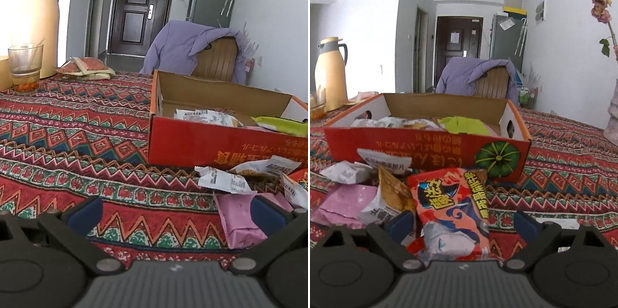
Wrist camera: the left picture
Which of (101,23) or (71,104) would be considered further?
(101,23)

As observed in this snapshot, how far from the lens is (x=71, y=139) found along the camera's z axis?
327mm

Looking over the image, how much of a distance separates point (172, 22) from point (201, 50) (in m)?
0.23

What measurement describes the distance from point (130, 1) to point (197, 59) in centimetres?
378.2

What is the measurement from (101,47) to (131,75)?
3.92 m

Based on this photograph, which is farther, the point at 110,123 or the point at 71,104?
the point at 71,104

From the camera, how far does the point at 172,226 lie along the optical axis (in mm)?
222

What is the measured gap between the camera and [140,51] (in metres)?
4.42

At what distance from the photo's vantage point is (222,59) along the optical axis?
44.98 inches

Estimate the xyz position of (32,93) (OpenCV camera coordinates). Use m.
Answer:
(-0.279, -0.132, 0.463)

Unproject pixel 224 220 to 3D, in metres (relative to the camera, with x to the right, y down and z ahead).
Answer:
(0.066, 0.065, 0.211)

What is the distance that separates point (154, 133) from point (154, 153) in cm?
3.0

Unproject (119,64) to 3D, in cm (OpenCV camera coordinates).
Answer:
(-61.3, -151.3, 370.5)

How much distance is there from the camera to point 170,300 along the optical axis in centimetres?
4.7

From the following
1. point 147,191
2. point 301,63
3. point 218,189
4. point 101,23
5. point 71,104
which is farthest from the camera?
point 101,23

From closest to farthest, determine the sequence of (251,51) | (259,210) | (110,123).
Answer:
(259,210)
(110,123)
(251,51)

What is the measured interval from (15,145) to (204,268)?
32.5 centimetres

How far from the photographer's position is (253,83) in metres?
1.89

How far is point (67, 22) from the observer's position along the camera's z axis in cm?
224.5

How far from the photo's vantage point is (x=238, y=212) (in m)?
0.22

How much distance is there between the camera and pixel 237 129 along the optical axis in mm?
266

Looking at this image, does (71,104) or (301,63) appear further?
(301,63)

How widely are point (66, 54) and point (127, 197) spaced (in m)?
2.76
